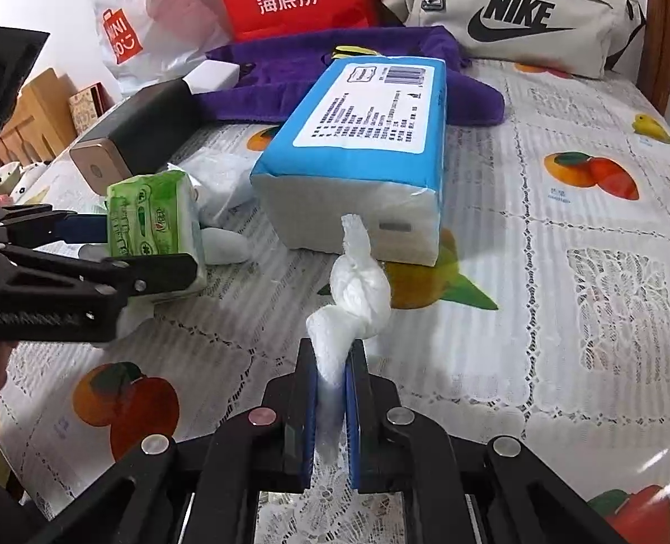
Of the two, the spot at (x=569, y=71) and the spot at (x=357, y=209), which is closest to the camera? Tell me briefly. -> The spot at (x=357, y=209), I think.
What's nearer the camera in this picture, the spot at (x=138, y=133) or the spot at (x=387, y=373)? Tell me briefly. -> Should be the spot at (x=387, y=373).
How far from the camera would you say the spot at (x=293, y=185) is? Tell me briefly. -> I'd say 15.5 cm.
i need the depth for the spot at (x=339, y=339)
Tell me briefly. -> Its depth is about 11.1 cm.
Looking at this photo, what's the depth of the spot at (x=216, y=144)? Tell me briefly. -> Somewhere near 29.7 cm.
